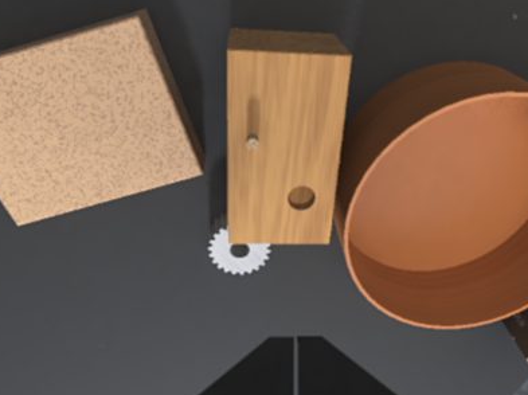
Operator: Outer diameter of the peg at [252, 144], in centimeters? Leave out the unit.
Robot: 0.5
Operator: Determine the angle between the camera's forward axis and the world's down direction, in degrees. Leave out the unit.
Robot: 29
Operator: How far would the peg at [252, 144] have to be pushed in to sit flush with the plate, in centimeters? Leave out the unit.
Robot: 0.6
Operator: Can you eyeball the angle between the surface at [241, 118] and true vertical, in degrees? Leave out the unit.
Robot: 90
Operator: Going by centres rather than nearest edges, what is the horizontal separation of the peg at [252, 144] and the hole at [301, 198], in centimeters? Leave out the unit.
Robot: 3.6
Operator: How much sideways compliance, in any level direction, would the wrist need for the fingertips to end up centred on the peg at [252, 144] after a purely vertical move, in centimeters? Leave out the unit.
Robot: 2.5
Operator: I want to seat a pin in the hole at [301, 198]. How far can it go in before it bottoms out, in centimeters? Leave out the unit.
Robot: 0.6
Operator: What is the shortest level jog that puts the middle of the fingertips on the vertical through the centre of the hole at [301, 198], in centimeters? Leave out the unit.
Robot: 1.3
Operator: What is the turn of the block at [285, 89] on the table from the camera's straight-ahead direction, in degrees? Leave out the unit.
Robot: 5
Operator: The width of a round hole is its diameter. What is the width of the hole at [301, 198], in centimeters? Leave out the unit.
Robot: 1.3
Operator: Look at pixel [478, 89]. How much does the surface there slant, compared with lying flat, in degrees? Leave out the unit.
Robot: 89
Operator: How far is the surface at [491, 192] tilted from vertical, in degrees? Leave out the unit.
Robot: 90
